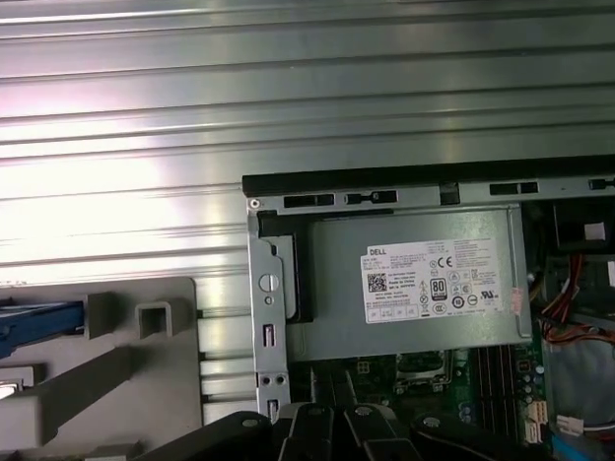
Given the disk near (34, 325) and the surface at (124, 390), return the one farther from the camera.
The surface at (124, 390).
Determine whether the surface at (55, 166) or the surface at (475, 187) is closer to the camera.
The surface at (475, 187).
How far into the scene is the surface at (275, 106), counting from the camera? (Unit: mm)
Roughly 382 millimeters.
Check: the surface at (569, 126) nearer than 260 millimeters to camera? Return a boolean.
False
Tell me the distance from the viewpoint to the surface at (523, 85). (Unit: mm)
Roughly 390 millimeters.
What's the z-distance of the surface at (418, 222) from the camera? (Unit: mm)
Roughly 218 millimeters.
